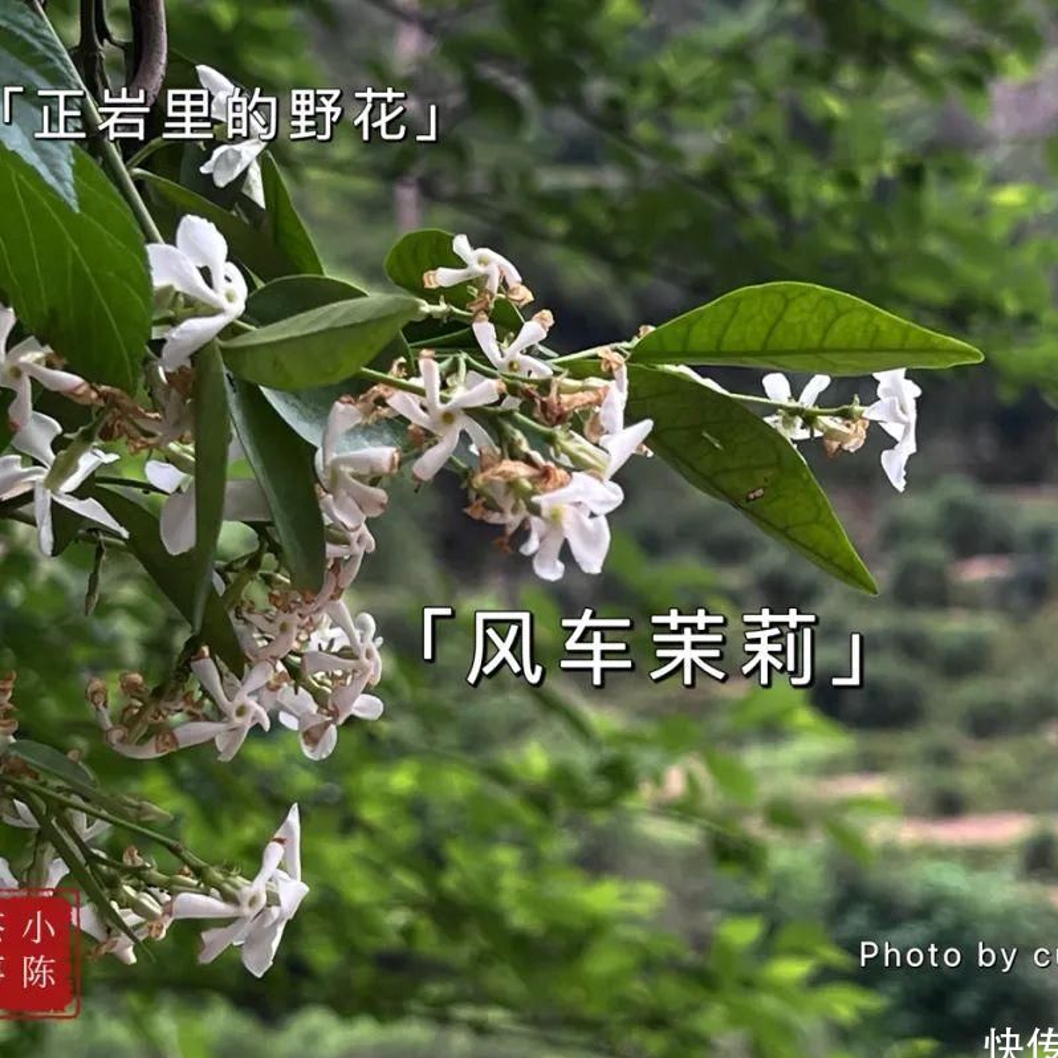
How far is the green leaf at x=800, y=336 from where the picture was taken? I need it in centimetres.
Looks like 44.0 centimeters.

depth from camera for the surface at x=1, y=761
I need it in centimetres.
It's roughly 47.6 centimeters from the lens.

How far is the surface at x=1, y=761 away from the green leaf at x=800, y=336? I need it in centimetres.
That's roughly 17.8 centimeters.

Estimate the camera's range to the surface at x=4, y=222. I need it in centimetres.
I'd say 42.2 centimeters.

